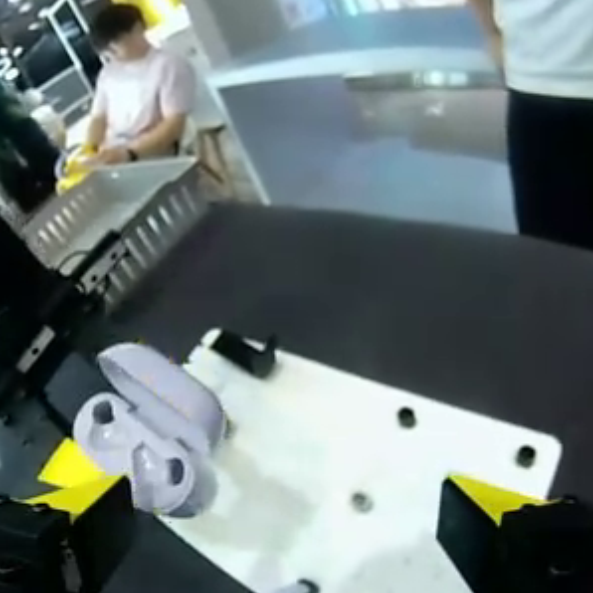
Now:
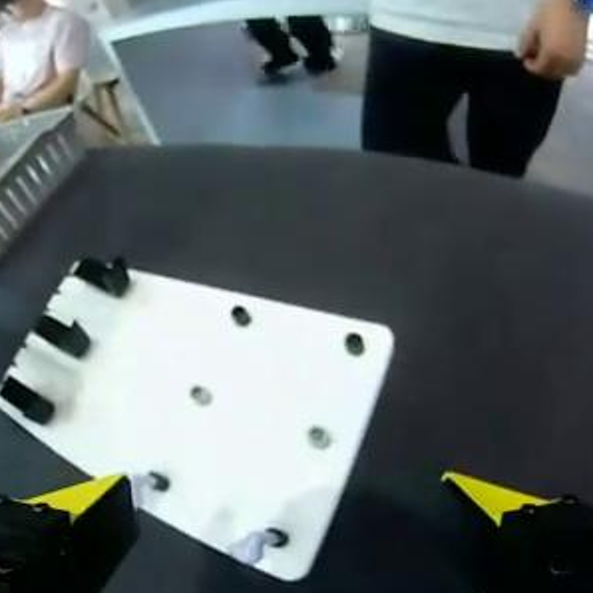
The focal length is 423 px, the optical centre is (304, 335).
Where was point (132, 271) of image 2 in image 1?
[279, 352]
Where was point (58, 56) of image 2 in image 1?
[164, 99]
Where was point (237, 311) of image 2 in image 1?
[404, 412]
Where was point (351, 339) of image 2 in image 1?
[523, 451]
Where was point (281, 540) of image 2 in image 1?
out of view
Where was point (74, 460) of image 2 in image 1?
[207, 551]
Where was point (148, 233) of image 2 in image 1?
[286, 306]
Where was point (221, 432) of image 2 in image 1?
[384, 542]
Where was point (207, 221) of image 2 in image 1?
[359, 303]
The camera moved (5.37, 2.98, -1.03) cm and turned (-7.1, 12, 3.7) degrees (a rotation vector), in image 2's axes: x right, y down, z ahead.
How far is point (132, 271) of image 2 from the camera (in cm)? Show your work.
In image 1: (279, 352)
Lens distortion: too large to triangulate
Depth ≈ 33.4 cm
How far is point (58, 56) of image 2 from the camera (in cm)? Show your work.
In image 1: (164, 99)
Lens distortion: too large to triangulate
Depth ≈ 103.9 cm
